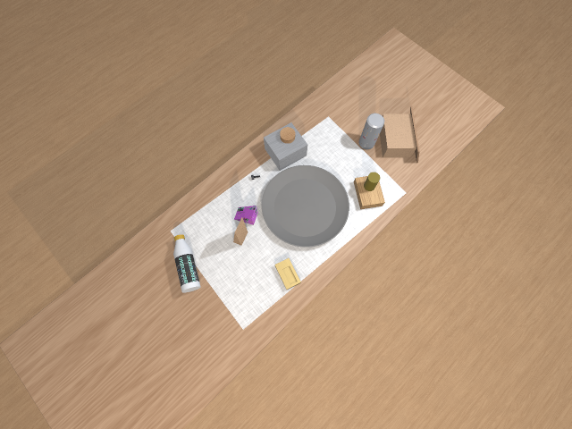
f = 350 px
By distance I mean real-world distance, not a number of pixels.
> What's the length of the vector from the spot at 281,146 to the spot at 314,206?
approximately 22 cm
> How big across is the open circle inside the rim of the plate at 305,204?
approximately 27 cm
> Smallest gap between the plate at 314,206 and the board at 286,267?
approximately 4 cm
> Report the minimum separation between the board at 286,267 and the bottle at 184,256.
approximately 22 cm
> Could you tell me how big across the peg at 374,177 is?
approximately 4 cm
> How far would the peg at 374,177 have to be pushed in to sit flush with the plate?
approximately 6 cm
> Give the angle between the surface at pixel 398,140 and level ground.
approximately 0 degrees
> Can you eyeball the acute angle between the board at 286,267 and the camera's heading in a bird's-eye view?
approximately 25 degrees
